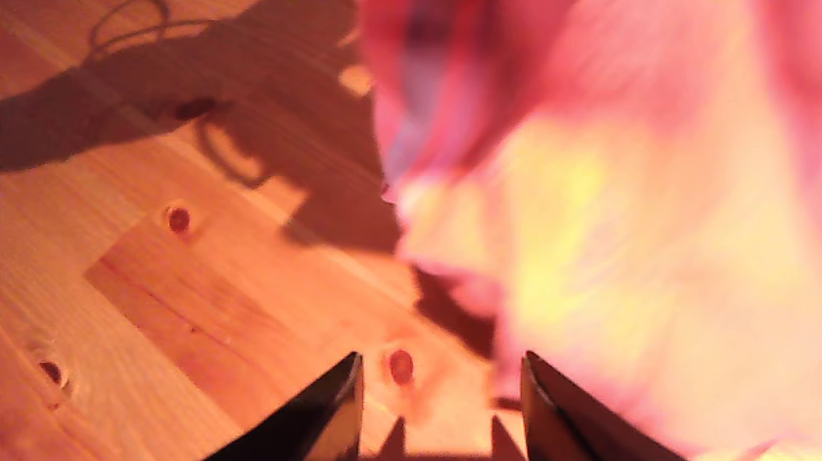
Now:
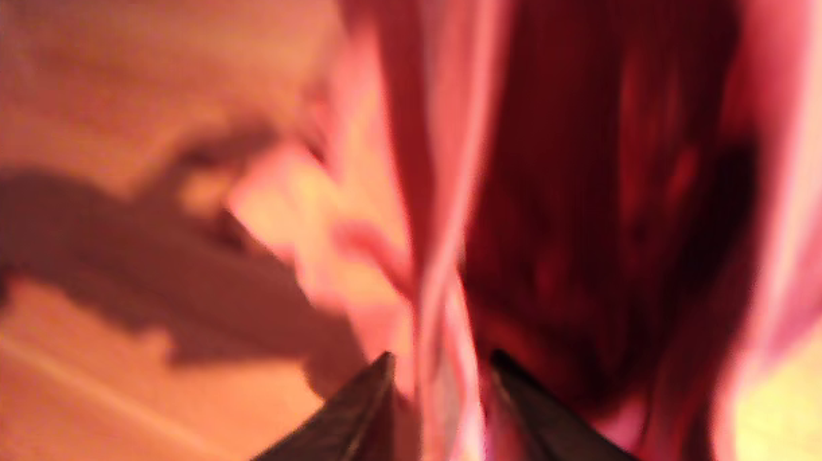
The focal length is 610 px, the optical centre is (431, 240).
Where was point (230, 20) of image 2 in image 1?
out of view
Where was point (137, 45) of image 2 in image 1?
out of view
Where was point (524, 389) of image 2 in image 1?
on the gripper
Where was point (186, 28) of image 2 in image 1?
out of view
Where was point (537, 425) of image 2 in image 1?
on the gripper
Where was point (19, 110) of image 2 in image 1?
out of view
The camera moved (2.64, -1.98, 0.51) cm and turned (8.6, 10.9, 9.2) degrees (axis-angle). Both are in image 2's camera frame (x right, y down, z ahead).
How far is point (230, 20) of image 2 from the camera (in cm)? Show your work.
In image 1: out of view, so can't triangulate
Estimated depth: about 49.9 cm
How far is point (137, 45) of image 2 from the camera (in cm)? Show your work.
In image 1: out of view, so can't triangulate
Estimated depth: about 49.2 cm
